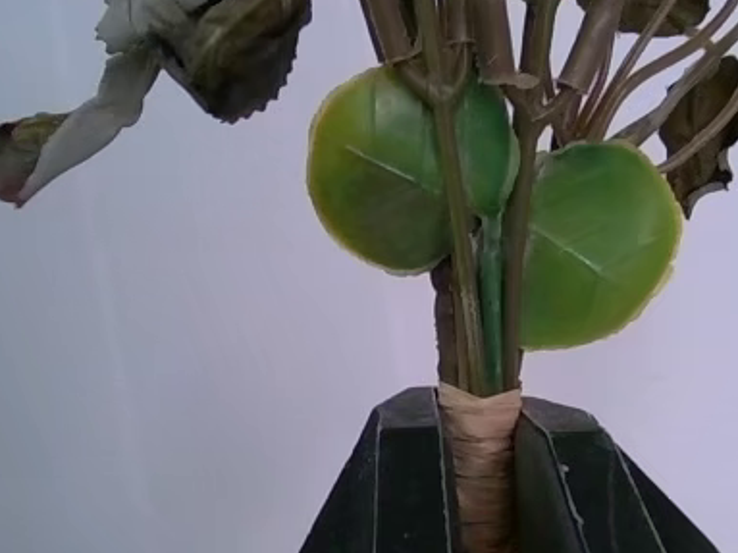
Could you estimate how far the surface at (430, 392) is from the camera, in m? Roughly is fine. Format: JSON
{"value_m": 0.10}
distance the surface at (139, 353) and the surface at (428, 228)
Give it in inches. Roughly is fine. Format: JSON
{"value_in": 29}
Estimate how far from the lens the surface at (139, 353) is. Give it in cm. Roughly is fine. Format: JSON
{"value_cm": 79}
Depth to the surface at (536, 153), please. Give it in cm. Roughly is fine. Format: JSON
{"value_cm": 10}
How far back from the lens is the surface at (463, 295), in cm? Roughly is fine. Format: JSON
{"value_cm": 9}
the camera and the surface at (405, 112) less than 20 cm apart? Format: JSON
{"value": true}
